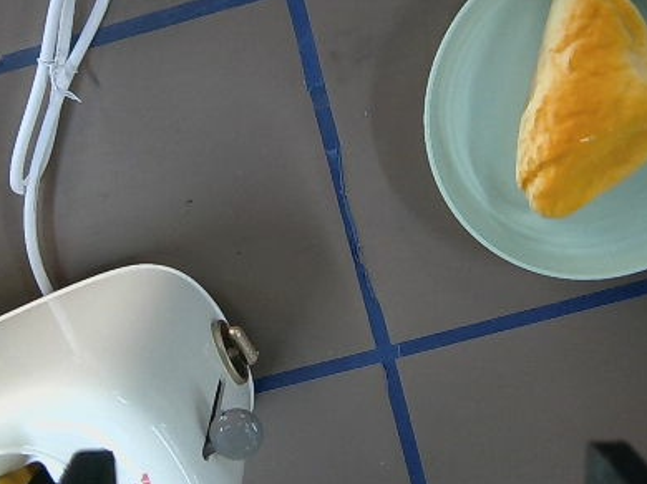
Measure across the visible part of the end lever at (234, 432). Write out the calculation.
True size ≈ 2.2 cm
Opposite edges: (232, 458), (237, 408)
Apparent size = sqrt((237 - 232)^2 + (458 - 408)^2) = 50 px
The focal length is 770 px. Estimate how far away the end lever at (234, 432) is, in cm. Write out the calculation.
Depth = focal length * true size / apparent size = 770 * 2.2 / 50 = 33.9 cm
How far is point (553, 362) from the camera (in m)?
0.498
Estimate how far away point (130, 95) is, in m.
0.458
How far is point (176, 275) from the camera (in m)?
0.457
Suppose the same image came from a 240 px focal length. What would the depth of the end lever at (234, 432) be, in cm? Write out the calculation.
Depth = focal length * true size / apparent size = 240 * 2.2 / 50 = 10.6 cm
